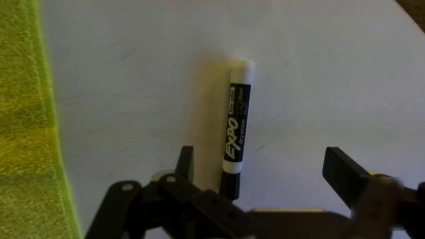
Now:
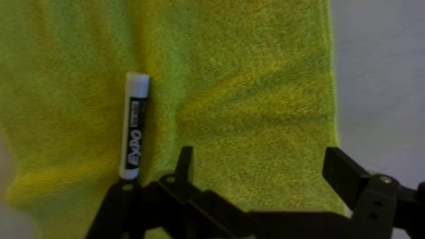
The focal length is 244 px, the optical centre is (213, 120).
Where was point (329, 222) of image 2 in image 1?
on the gripper
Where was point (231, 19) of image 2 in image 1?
out of view
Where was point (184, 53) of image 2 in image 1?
out of view
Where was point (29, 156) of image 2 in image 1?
out of view
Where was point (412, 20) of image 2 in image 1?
[139, 82]
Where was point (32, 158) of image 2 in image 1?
out of view
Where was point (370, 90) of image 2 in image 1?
[105, 147]
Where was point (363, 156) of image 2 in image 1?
hidden
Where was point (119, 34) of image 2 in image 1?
out of view
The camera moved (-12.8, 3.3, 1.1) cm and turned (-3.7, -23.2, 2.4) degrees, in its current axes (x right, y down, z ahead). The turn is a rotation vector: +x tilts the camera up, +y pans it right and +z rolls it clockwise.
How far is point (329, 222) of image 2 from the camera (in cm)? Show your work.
Same point in image 1: it moves with the camera, so can't triangulate
Estimated depth ≈ 8.9 cm
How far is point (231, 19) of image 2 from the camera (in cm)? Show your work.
Same point in image 1: out of view, so can't triangulate
Estimated depth ≈ 19.2 cm
